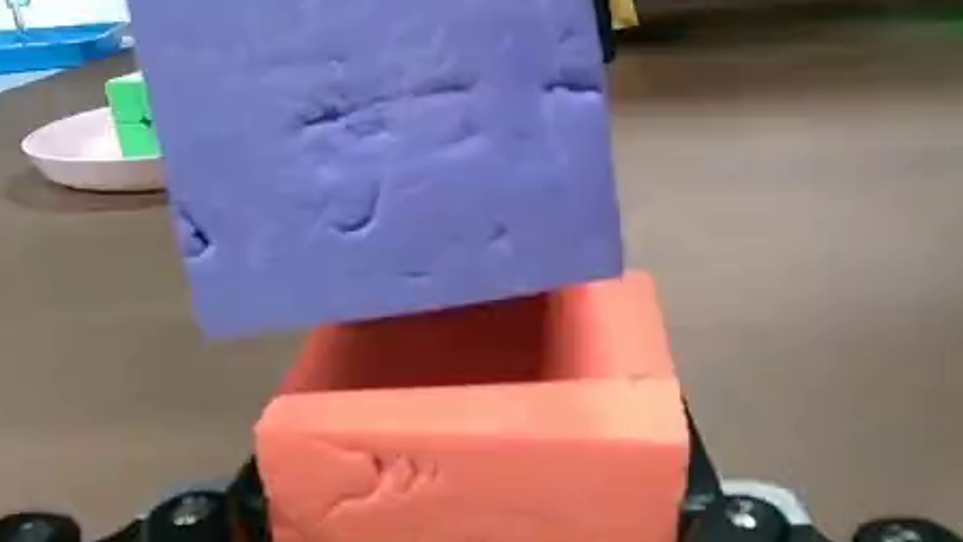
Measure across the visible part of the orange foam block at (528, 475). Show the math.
Real size: about 5.3 cm
Endpoints: (271, 504), (687, 458)
Size in pixels = sqrt((687 - 271)^2 + (504 - 458)^2) = 419 px
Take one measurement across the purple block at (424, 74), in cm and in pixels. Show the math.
Real size: about 4.8 cm
Endpoints: (155, 116), (600, 47)
Size in pixels = sqrt((600 - 155)^2 + (116 - 47)^2) = 450 px
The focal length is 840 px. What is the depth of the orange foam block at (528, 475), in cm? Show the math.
Depth = focal length * real size / size in pixels = 840 * 5.3 / 419 = 10.6 cm
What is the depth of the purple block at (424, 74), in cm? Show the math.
Depth = focal length * real size / size in pixels = 840 * 4.8 / 450 = 9.0 cm
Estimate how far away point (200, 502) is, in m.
0.107
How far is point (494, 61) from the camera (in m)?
0.087
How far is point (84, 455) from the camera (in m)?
0.215
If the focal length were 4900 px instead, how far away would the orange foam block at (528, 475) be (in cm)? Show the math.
Depth = focal length * real size / size in pixels = 4900 * 5.3 / 419 = 62.0 cm
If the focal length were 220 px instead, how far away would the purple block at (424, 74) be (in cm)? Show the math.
Depth = focal length * real size / size in pixels = 220 * 4.8 / 450 = 2.3 cm
